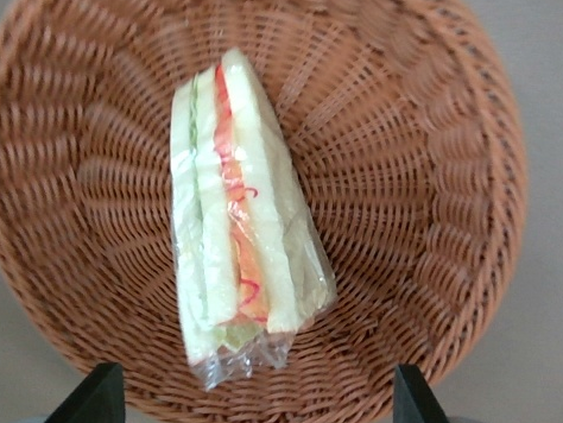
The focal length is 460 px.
Question: How far into the scene is the sandwich located at <232, 219>, counting from the camera?
(a) 113 mm
(b) 65 mm
(c) 195 mm
Answer: c

Question: Taking depth into account, what's the distance between point <462, 408> and the reddish-brown wicker basket located at <424, 170>?
(a) 81 mm
(b) 798 mm
(c) 174 mm
(d) 373 mm
Answer: c

Question: What is the true 3D distance from point <51, 107> to the sandwich located at <232, 219>?
(a) 671 mm
(b) 1425 mm
(c) 316 mm
(d) 148 mm
Answer: d

Question: How distant is point <561, 210> from point <280, 373>?
(a) 100 mm
(b) 200 mm
(c) 50 mm
(d) 402 mm
Answer: b

Question: Estimate the distance that separates point <128, 260> and point <52, 93>.
(a) 433 mm
(b) 276 mm
(c) 112 mm
(d) 176 mm
Answer: c

